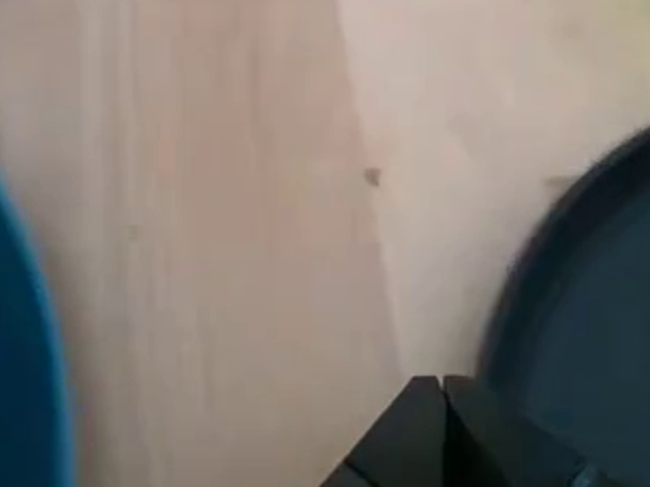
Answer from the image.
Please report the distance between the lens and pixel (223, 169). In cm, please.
18.3cm
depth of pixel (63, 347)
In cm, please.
16.6cm
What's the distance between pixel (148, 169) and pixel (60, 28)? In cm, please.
5.0cm
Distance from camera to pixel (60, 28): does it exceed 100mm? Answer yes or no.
yes
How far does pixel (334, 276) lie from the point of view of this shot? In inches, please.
6.8in
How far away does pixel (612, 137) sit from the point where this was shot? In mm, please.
189mm
